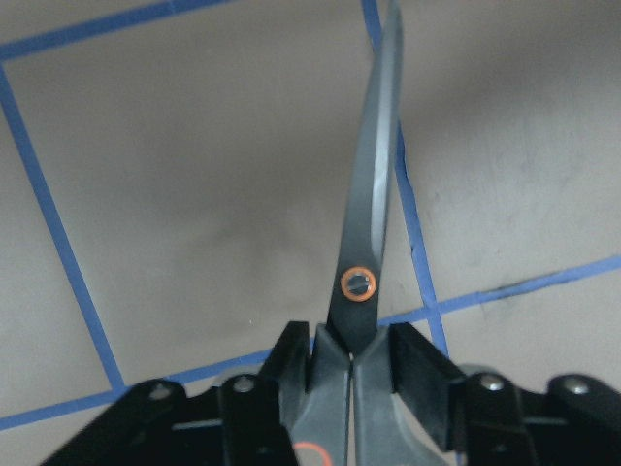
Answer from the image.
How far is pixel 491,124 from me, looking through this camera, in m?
0.31
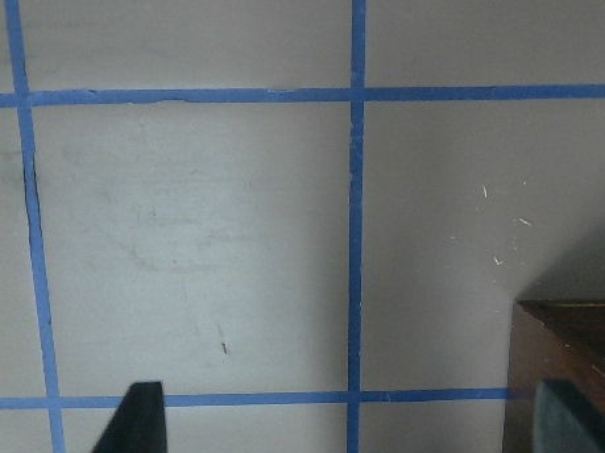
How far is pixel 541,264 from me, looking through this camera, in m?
0.47
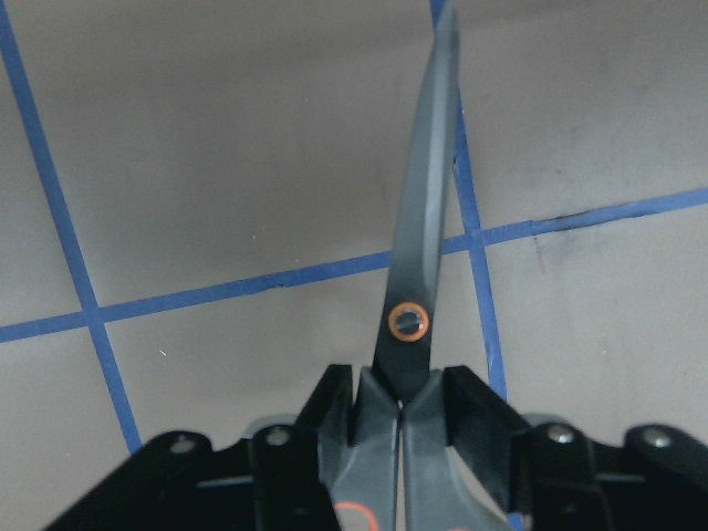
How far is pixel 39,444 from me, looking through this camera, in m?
0.33
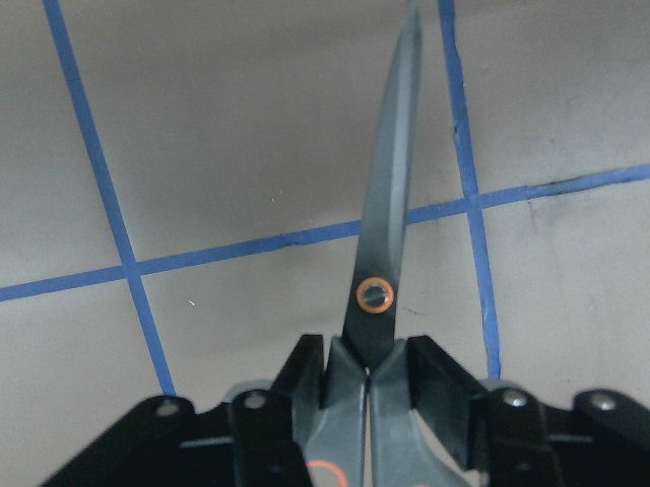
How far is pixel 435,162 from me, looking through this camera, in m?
0.31
